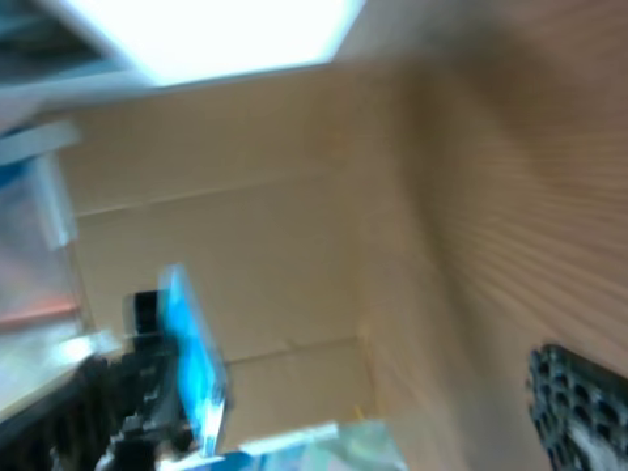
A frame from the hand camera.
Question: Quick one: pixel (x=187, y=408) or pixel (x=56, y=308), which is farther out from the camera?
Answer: pixel (x=56, y=308)

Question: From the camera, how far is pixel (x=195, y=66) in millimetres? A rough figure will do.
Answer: 798

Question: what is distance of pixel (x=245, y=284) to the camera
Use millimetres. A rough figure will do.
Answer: 926

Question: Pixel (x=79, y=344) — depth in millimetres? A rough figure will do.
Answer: 896

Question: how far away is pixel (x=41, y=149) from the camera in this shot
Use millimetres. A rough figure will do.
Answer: 829

